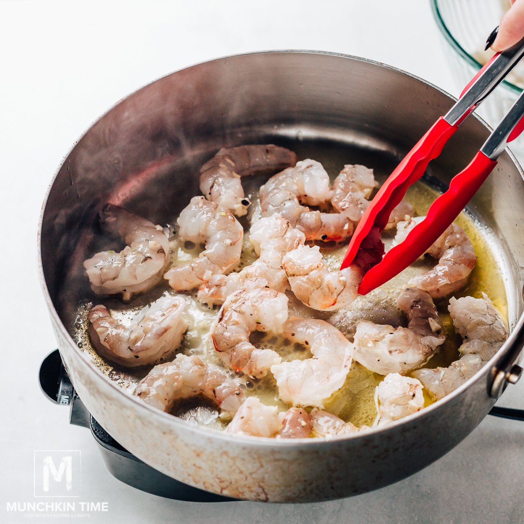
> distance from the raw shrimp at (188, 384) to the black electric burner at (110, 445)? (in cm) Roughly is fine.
5 cm
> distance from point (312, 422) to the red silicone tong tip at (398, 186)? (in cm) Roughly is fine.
13 cm
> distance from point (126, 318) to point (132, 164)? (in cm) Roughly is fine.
10 cm
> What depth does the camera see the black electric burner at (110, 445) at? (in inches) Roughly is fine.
18 in
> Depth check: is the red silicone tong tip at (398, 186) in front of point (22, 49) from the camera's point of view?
yes
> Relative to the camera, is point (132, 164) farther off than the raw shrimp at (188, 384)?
yes
